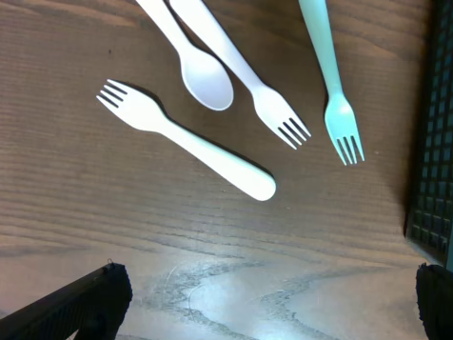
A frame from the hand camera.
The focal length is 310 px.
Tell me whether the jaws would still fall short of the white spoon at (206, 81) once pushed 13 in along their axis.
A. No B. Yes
A.
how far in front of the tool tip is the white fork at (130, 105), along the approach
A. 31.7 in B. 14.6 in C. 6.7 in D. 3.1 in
C.
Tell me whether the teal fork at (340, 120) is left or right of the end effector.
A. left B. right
B.
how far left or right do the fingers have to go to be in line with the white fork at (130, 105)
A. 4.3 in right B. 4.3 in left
B.
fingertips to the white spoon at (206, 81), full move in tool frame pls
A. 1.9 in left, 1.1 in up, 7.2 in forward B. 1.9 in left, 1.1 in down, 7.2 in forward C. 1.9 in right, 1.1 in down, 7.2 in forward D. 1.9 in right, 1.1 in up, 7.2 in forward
A.
